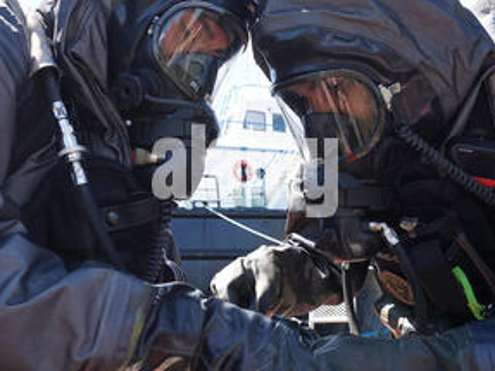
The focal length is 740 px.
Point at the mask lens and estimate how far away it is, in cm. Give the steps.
Location: (335, 113)
Opposite edges: (278, 95), (383, 126)
Apparent span = sqrt((383 - 278)**2 + (126 - 95)**2) = 109 px
Physical span ~ 15.4 cm
Depth = focal length * physical span / apparent span = 740 * 15.4 / 109 = 104.6 cm
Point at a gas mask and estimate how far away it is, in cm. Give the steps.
Location: (178, 85)
Opposite edges: (149, 180), (202, 0)
Apparent span = sqrt((202 - 149)**2 + (180 - 0)**2) = 188 px
Physical span ~ 25.0 cm
Depth = focal length * physical span / apparent span = 740 * 25.0 / 188 = 98.4 cm
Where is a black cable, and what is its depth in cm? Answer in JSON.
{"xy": [457, 175], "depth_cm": 97.5}
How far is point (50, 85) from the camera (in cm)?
83.8
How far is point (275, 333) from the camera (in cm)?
81.5
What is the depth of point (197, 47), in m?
1.04
